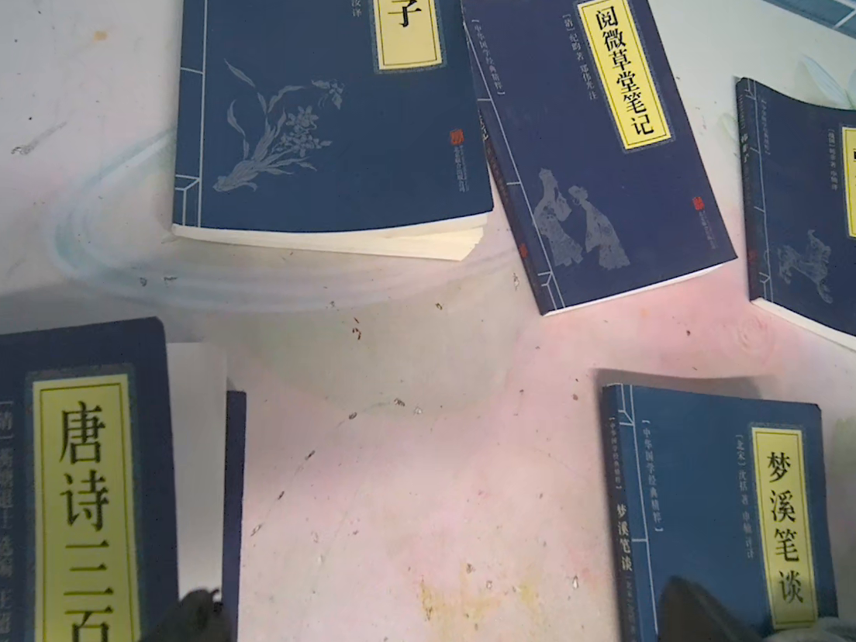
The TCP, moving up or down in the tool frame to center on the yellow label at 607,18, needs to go 87 mm up.
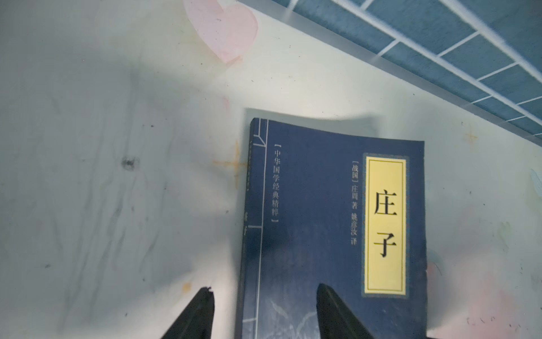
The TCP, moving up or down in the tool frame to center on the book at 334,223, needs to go 4 mm up.
